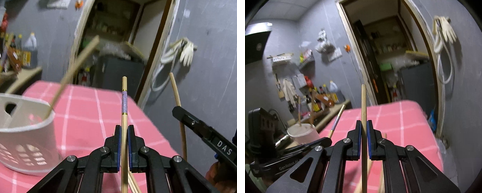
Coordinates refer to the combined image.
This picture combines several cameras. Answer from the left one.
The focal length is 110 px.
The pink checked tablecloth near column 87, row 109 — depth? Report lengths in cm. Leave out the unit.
34.6
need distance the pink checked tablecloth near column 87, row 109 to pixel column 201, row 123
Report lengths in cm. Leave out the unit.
32.0
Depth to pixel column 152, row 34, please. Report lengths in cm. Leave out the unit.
124.7
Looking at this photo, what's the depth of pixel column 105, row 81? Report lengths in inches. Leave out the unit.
48.0
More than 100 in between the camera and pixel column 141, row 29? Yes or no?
no
